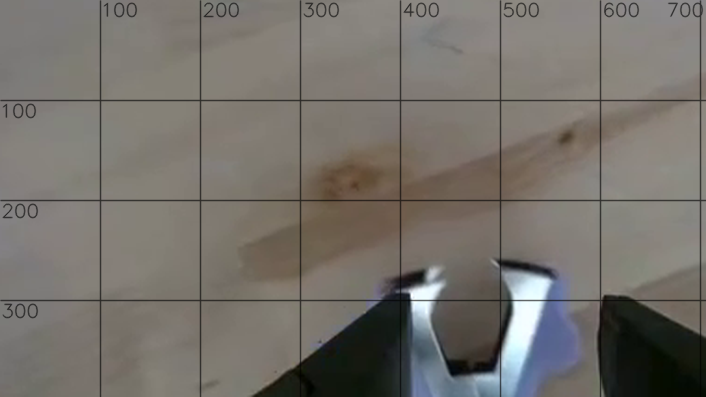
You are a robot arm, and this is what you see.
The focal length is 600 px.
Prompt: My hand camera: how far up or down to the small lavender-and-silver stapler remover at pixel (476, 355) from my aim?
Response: 34 mm down

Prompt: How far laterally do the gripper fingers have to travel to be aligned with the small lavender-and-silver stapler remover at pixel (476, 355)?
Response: 2 mm left

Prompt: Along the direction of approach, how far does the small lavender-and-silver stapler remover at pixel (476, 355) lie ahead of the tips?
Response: 38 mm

